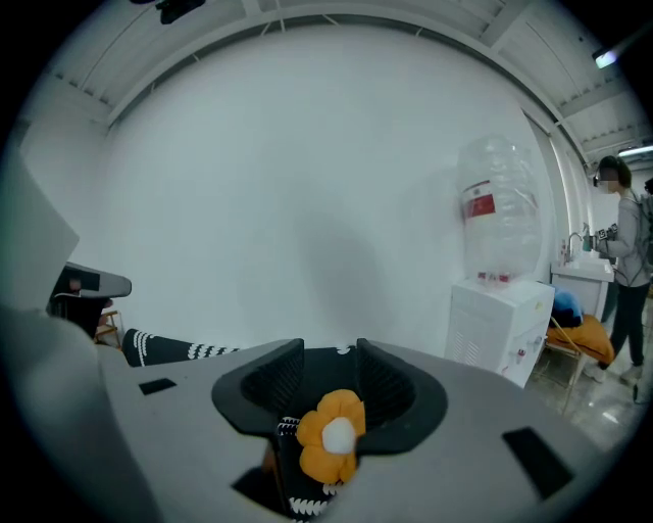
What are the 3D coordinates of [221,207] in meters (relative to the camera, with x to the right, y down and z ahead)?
(-0.418, -0.212, 0.496)

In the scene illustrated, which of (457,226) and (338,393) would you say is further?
(457,226)

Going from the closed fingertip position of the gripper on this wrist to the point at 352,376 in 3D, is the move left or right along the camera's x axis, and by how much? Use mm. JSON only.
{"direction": "right", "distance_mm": 76}

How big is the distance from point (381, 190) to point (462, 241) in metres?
0.383

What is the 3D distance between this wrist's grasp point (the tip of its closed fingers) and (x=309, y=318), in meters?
0.448

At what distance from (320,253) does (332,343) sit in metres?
0.330

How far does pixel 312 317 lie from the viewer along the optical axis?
1.724 feet

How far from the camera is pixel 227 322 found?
1.725 ft

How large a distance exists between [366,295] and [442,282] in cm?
30.5

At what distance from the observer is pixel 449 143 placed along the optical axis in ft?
1.543

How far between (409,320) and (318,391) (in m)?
0.417

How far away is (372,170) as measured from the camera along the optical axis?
0.487 meters

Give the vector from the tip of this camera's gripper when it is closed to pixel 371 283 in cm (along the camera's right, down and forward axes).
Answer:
(14.3, 1.5, 41.1)

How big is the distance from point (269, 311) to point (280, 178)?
1.558ft

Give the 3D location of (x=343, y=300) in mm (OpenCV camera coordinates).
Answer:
(38, 128, 522)

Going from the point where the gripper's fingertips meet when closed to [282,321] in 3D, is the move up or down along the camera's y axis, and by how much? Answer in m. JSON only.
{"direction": "down", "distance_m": 0.155}

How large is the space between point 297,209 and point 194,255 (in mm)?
471

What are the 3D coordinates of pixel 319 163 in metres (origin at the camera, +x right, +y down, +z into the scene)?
(-0.043, -0.349, 0.485)

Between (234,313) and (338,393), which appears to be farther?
(234,313)

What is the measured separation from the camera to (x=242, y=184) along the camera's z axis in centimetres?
49.0

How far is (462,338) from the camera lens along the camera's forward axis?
0.444 metres

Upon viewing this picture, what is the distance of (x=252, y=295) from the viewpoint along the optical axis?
1.703 feet

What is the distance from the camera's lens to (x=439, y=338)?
0.540m

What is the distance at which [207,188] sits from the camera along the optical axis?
48.8 cm
